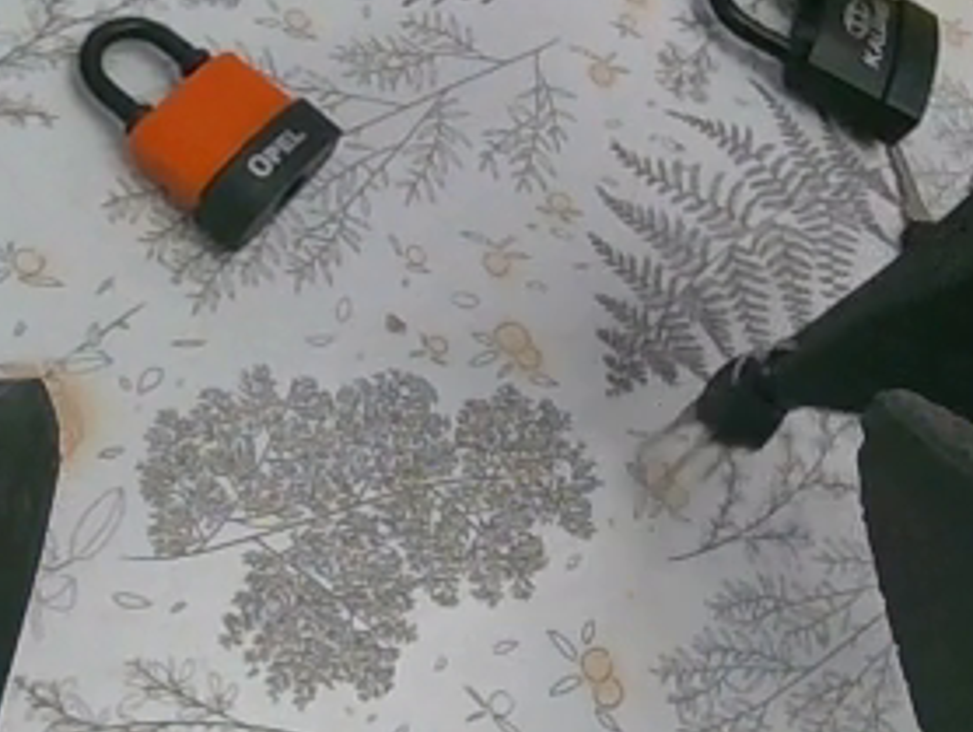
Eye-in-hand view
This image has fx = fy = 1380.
Input: To keep the orange OPEL padlock near (x=232, y=148) in view, which half of the photo should you cover, the left or right?
Output: Right.
Input: If you average the pixel positions of the orange OPEL padlock near (x=232, y=148) and the black padlock near (x=855, y=54), is the result to the right or left of the orange OPEL padlock near (x=232, y=148)?
Output: Right.
Input: Hit the black padlock near (x=855, y=54) sideways toward the nearest side edge of the frame. Which way is that, right or left?
Output: Right.
